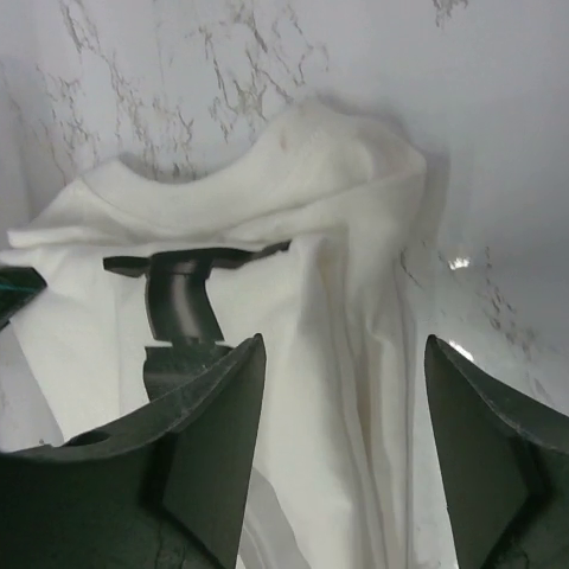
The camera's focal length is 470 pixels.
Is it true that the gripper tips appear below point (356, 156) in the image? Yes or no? Yes.
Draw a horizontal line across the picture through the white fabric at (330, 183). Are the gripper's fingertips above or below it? Below.
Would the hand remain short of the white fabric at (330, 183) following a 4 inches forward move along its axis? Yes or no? No.
